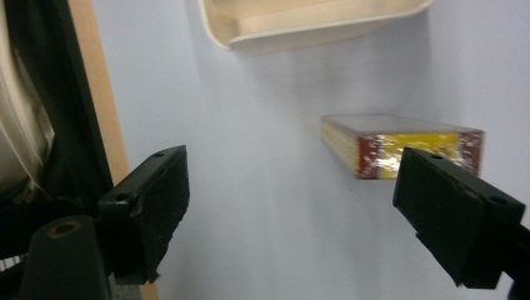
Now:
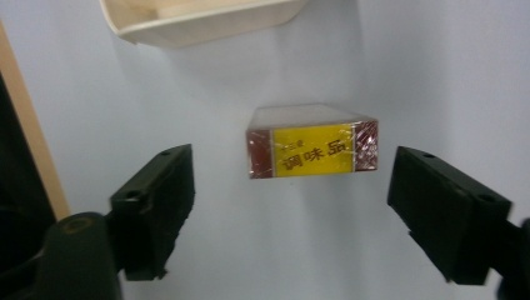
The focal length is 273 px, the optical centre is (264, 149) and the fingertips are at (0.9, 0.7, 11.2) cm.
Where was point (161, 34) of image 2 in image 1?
[257, 43]
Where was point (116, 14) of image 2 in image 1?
[213, 23]
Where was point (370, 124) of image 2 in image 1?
[476, 134]
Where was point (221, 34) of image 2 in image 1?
[300, 45]
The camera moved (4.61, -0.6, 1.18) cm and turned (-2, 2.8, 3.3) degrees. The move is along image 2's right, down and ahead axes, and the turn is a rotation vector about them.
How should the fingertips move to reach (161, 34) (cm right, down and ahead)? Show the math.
In image 1: (257, 43)
Lens distortion: small
Corrected for the turn = (257, 43) rotated by (2, -2.8, -3.3) degrees = (237, 33)
Shift in x = 237 - 161 = 76 px
Pixels from centre = 237 - 264 = -27 px
Depth = (focal length * move right - pixels from centre * move ahead) / shift = (273 * 4.61 - (-27) * 1.18) / 76 = (1258.53 - (-31.86)) / 76 = 1290.39 / 76 = 17.0 cm
Right of the camera ~ -6.5 cm
Down from the camera ~ -7.3 cm
From the fingertips = (right, down, depth) - fingertips = (-6.5, -7.3, 17.0) - (0.9, 0.7, 11.2) = (-7.4, -8.0, 5.8) cm
Is that point where the fingertips would close? no
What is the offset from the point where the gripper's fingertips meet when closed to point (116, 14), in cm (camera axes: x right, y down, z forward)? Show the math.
In image 1: (213, 23)
Lens distortion: small
Corrected for the turn = (213, 23) rotated by (2, -2.8, -3.3) degrees = (190, 13)
Shift in x = 190 - 116 = 74 px
Pixels from centre = 190 - 264 = -74 px
Depth = (focal length * move right - pixels from centre * move ahead) / shift = (273 * 4.61 - (-74) * 1.18) / 74 = (1258.53 - (-87.32)) / 74 = 1345.85 / 74 = 18.2 cm
Right of the camera ~ -10.0 cm
Down from the camera ~ -9.1 cm
From the fingertips = (right, down, depth) - fingertips = (-10.0, -9.1, 18.2) - (0.9, 0.7, 11.2) = (-10.9, -9.8, 7.0) cm
Is that point where the fingertips would close? no
